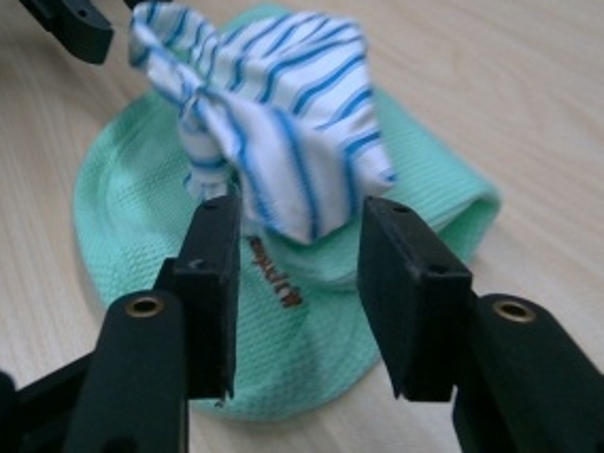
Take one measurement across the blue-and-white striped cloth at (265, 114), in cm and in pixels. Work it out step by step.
Real size ≈ 6.1 cm
Opposite edges: (180, 134), (370, 90)
Size in pixels = √((370 − 180)² + (134 − 90)²) = 195 px
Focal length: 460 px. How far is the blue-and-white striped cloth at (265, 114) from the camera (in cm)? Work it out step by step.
Distance from the camera = focal length × real size / size in pixels = 460 × 6.1 / 195 = 14.4 cm
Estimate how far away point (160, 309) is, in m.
0.065
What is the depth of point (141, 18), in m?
0.172
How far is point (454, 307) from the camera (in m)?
0.068
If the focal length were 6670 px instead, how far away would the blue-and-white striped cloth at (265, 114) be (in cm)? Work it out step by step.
Distance from the camera = focal length × real size / size in pixels = 6670 × 6.1 / 195 = 208.7 cm
